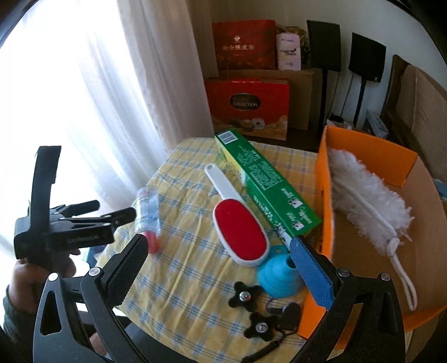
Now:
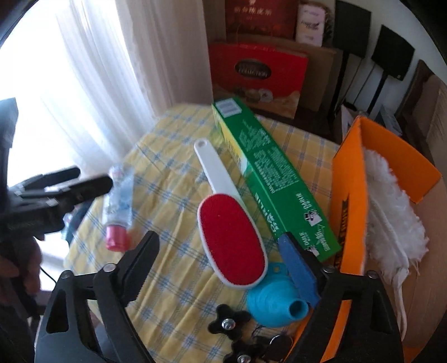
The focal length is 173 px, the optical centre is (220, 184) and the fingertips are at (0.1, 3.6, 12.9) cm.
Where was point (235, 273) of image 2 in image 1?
[245, 252]
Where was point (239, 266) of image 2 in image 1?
[247, 247]
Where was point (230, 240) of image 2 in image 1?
[238, 231]
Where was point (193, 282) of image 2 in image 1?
[213, 268]
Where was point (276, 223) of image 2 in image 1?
[270, 211]
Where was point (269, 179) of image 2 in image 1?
[261, 182]
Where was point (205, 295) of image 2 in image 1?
[224, 277]
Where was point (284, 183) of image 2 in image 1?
[272, 183]
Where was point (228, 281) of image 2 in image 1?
[240, 258]
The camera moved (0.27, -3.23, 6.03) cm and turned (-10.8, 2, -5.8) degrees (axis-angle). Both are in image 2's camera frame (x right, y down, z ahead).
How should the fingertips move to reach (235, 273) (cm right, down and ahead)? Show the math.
Match in image 1: (245, 252)
Lens distortion: large, but it mostly cancels out here
With the camera's turn undone = (245, 252) rotated by (10.8, -2, 5.8) degrees = (233, 218)
Parallax in y = 218 - 273 = -55 px
Pixels from centre = 218 - 184 = 34 px
Depth = (focal length * move down - pixels from centre * move ahead) / parallax = (173 * (-3.23) - 34 * 6.03) / (-55) = (-558.79 - 205.02) / (-55) = -763.81 / (-55) = 13.9 cm
Right of the camera ≈ 1.3 cm
Down from the camera ≈ 7.9 cm
Offset = (right, down, depth) - fingertips = (1.3, 7.9, 13.9) - (0.1, 3.6, 12.9) = (1.2, 4.3, 1.0) cm
If I closed now, would that point be between the fingertips? no
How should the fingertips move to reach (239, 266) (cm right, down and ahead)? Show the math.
Match in image 1: (247, 247)
Lens distortion: small
With the camera's turn undone = (247, 247) rotated by (10.8, -2, 5.8) degrees = (235, 214)
Parallax in y = 214 - 266 = -52 px
Pixels from centre = 214 - 184 = 30 px
Depth = (focal length * move down - pixels from centre * move ahead) / parallax = (173 * (-3.23) - 30 * 6.03) / (-52) = (-558.79 - 180.9) / (-52) = -739.69 / (-52) = 14.2 cm
Right of the camera ≈ 1.7 cm
Down from the camera ≈ 7.3 cm
Offset = (right, down, depth) - fingertips = (1.7, 7.3, 14.2) - (0.1, 3.6, 12.9) = (1.6, 3.7, 1.3) cm
If I closed now, would that point be between the fingertips? no
